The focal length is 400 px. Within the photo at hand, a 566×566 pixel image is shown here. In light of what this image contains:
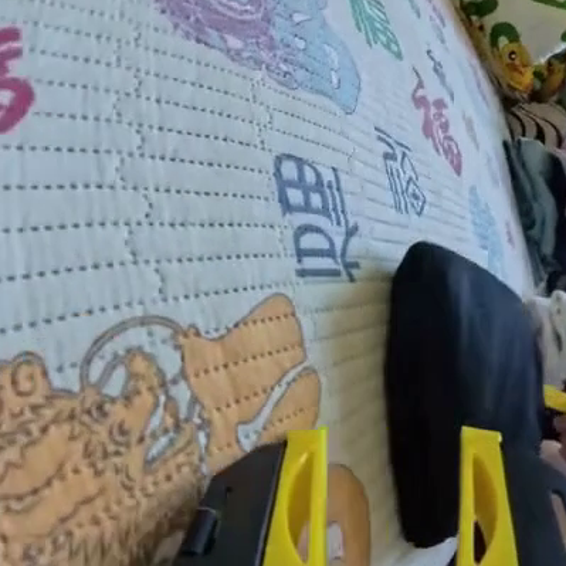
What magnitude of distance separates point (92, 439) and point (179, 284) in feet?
0.213

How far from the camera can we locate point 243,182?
0.645ft

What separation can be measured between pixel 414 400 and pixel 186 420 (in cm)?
14.7

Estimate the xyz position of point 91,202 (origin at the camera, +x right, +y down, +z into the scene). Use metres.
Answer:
(-0.068, -0.032, 0.140)

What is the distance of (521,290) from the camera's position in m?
0.661

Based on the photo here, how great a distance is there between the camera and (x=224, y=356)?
0.527 ft

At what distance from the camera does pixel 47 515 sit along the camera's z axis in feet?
0.310

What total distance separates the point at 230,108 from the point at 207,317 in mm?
110

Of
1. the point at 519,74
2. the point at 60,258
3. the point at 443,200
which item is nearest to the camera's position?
the point at 60,258

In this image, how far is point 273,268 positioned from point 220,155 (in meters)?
0.059

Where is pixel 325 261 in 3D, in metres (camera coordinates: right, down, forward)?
(0.023, -0.012, 0.226)

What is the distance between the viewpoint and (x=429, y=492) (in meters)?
0.207

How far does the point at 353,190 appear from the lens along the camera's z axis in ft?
0.878

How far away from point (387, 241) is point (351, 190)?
0.050 m

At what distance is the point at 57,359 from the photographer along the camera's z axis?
11.6 cm

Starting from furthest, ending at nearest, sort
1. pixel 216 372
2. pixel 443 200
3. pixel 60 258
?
1. pixel 443 200
2. pixel 216 372
3. pixel 60 258

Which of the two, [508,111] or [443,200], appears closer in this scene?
[443,200]

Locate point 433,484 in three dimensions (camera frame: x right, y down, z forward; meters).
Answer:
(0.089, 0.120, 0.206)

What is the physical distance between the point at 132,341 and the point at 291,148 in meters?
0.144

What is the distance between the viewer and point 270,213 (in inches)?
8.02

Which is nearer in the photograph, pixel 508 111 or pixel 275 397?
pixel 275 397

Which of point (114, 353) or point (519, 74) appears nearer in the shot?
point (114, 353)

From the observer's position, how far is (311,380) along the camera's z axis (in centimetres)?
19.2
